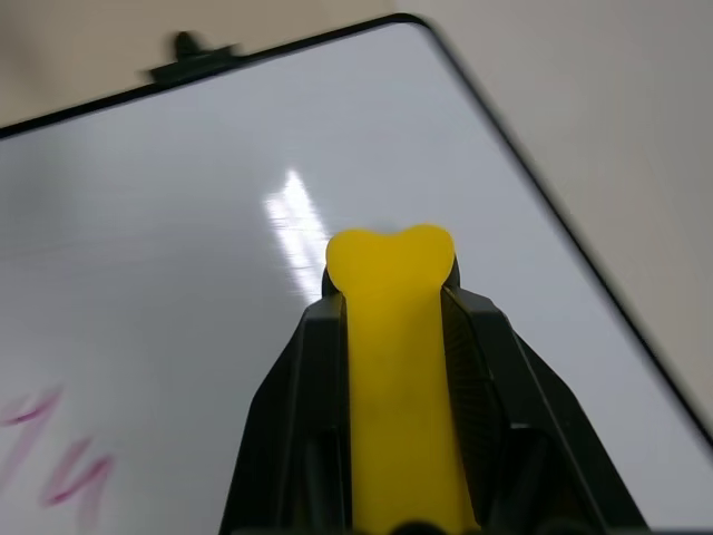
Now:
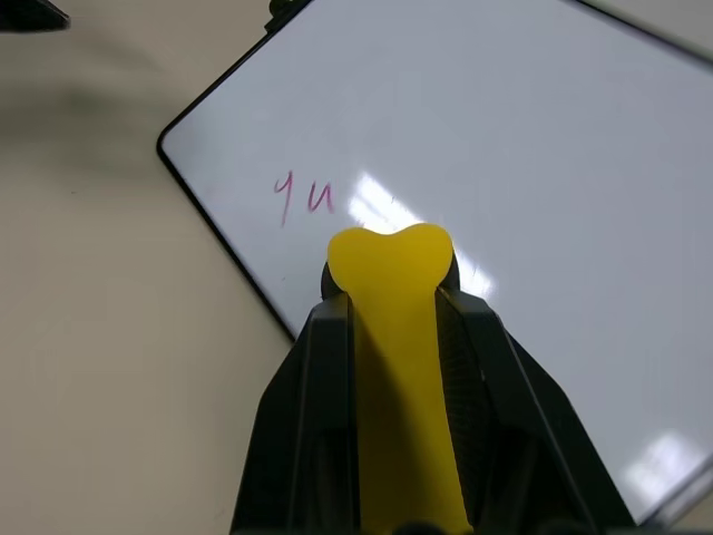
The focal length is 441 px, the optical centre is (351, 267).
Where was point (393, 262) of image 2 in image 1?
moved
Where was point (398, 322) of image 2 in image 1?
moved
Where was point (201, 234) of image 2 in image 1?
out of view
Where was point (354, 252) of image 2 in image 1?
moved
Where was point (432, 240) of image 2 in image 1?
moved
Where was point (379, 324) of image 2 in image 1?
moved
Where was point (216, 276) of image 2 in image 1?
out of view
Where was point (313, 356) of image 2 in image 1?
on the gripper
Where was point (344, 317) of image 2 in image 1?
on the gripper
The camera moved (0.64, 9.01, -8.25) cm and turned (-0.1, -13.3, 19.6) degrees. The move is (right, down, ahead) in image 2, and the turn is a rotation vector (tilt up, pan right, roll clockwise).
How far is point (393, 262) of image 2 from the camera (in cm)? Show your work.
In image 1: it moved, so can't triangulate
Depth by eye ≈ 10.3 cm
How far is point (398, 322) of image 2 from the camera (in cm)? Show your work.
In image 1: it moved, so can't triangulate
Depth by eye ≈ 9.8 cm
